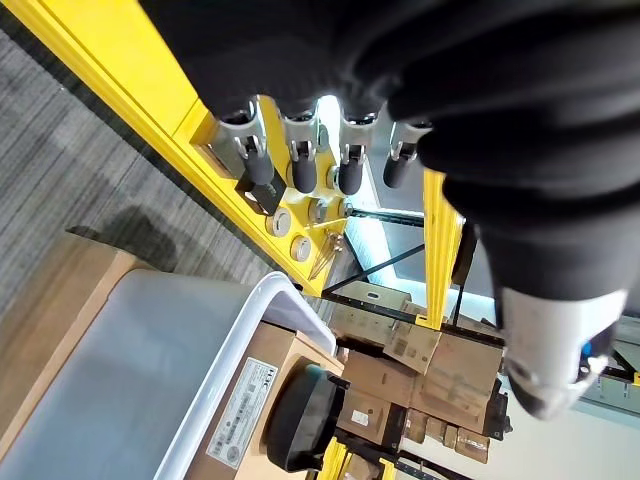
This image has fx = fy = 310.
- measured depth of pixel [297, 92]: 83 millimetres.
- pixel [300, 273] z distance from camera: 1083 millimetres.
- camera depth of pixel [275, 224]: 865 millimetres.
